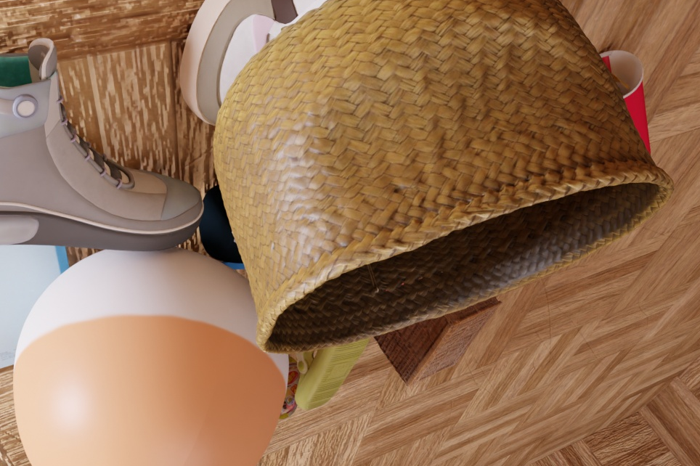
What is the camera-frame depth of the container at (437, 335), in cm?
106.5
